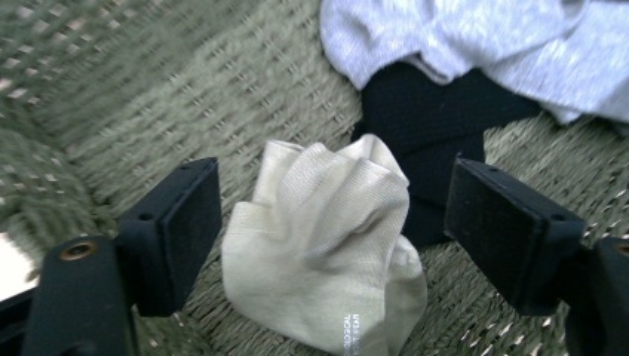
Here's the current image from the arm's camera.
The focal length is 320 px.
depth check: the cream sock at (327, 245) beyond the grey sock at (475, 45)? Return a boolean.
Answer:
False
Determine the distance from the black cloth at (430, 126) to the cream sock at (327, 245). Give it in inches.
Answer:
Straight-line distance, the black cloth at (430, 126) to the cream sock at (327, 245): 3.4 in.
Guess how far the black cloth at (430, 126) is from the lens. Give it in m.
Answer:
The black cloth at (430, 126) is at a depth of 0.174 m.
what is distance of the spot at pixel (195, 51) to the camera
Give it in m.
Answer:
In this image, the depth of the spot at pixel (195, 51) is roughly 0.191 m.
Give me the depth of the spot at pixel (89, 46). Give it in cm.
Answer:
From the viewpoint of this photo, the spot at pixel (89, 46) is 18.1 cm away.
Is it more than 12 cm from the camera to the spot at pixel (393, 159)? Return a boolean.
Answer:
True
